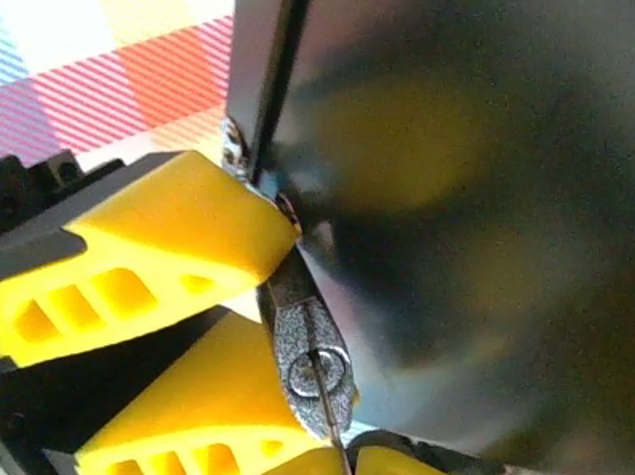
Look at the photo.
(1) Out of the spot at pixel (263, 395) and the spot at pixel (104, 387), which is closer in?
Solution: Pretty sure it's the spot at pixel (263, 395).
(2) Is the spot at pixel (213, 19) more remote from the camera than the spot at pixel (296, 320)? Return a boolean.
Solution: True
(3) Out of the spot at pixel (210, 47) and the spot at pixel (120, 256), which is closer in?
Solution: It's the spot at pixel (120, 256).
